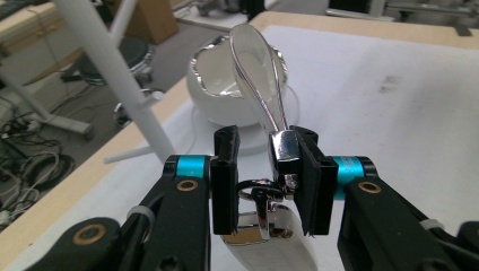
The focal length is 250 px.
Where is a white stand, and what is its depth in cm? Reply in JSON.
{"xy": [77, 10], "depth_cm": 15.3}
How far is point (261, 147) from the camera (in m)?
0.331
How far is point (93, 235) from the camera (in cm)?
5.4
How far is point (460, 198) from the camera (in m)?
0.255
